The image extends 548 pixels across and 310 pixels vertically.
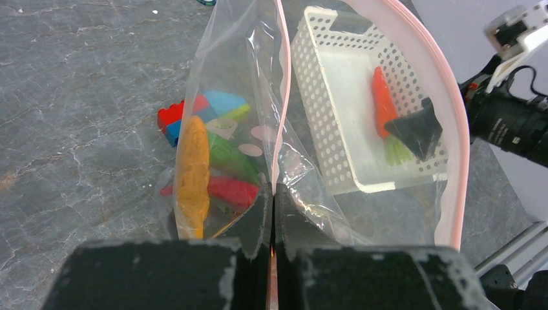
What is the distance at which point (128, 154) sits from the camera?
33.7 cm

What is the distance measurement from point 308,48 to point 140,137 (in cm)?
26.9

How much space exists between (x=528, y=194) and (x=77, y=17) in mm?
903

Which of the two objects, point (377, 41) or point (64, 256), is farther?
point (377, 41)

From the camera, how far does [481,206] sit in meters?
0.553

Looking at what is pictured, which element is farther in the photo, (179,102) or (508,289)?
(508,289)

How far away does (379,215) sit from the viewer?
0.449 metres

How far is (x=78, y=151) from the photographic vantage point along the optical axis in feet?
1.042

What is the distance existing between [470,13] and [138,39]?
0.711 m

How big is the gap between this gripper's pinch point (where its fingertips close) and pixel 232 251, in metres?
0.115

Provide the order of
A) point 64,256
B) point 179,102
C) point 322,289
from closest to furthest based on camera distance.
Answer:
point 322,289 < point 64,256 < point 179,102

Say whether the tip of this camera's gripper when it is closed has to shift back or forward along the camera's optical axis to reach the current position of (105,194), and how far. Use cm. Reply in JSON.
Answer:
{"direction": "forward", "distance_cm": 16.5}

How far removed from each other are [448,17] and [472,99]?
20.85 inches

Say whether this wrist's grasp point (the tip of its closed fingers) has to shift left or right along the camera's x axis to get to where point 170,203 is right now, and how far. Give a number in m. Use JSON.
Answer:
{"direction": "left", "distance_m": 0.128}

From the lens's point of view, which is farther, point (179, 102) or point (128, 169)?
point (179, 102)

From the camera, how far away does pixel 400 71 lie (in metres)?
0.510

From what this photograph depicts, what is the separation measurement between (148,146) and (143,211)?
80 mm

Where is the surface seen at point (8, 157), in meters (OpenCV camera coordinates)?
(-0.284, 0.002, 0.292)

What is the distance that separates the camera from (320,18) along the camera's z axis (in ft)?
1.438

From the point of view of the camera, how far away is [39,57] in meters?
0.335

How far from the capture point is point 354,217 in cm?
43.0

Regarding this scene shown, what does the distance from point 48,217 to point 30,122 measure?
0.362ft

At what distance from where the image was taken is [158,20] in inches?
16.26

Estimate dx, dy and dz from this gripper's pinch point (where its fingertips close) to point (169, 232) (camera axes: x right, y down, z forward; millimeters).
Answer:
(-125, 71, 177)

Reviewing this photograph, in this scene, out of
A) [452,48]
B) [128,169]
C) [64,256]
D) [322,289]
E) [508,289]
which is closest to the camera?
[322,289]

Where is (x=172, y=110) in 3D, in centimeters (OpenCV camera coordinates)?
(-13.0, -5.5, 34.2)

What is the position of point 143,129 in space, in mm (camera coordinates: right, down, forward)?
(-172, -34, 353)
